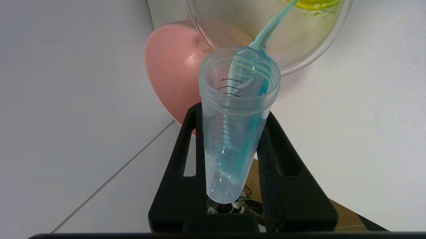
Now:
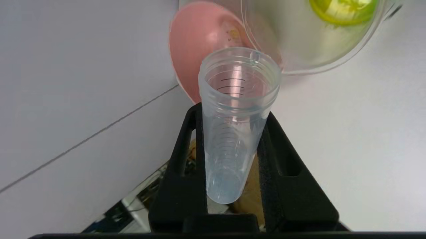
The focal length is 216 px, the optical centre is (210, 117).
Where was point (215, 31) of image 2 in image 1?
[193, 53]
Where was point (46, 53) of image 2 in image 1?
[24, 118]
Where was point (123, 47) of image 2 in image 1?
[107, 93]
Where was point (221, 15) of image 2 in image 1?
[195, 35]
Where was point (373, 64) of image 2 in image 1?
[374, 41]
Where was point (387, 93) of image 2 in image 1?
[403, 70]
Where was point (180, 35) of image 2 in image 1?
[157, 66]
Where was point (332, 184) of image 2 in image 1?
[372, 190]
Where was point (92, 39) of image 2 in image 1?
[71, 92]
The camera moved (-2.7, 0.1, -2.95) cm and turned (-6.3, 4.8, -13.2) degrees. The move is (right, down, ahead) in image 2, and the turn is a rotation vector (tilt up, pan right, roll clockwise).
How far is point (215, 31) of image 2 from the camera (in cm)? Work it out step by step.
Same point in image 1: (193, 53)
Lens distortion: small
Without the rotation = (193, 53) rotated by (6.3, -4.8, 13.2) degrees = (192, 21)
Shift in x = 192 − 215 = -23 px
Pixels from centre = 192 − 210 = -18 px
Depth = (focal length × move right − pixels from centre × move ahead) ÷ shift = (216 × (-2.7) − (-18) × (-2.95)) ÷ (-23) = (-583.2 − 53.1) ÷ (-23) = -636.3 ÷ (-23) = 27.7 cm
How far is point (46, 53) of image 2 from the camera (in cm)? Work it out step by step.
Same point in image 1: (24, 118)
Lens distortion: small
Without the rotation = (24, 118) rotated by (6.3, -4.8, 13.2) degrees = (-5, 44)
Shift in x = -5 − 46 = -51 px
Pixels from centre = -5 − 210 = -215 px
Depth = (focal length × move right − pixels from centre × move ahead) ÷ shift = (216 × (-2.7) − (-215) × (-2.95)) ÷ (-51) = (-583.2 − 634.25) ÷ (-51) = -1217.45 ÷ (-51) = 23.9 cm
